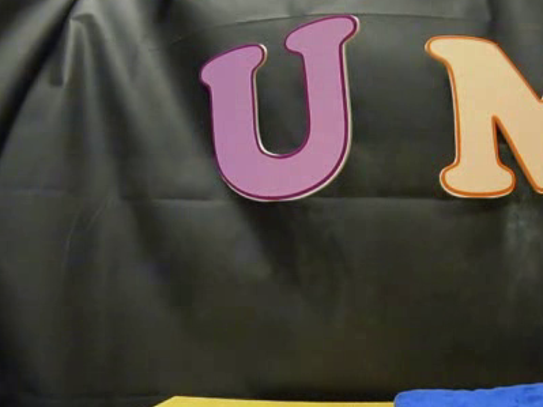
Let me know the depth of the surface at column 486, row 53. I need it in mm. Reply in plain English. The camera sees the surface at column 486, row 53 at a depth of 651 mm.
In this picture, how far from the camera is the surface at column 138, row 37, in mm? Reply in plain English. In this image, the depth of the surface at column 138, row 37 is roughly 797 mm.
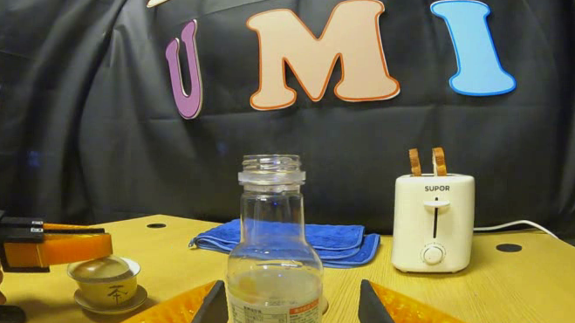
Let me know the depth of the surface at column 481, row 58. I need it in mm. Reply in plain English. The camera sees the surface at column 481, row 58 at a depth of 480 mm.
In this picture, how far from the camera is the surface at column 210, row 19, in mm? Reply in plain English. In this image, the depth of the surface at column 210, row 19 is roughly 814 mm.
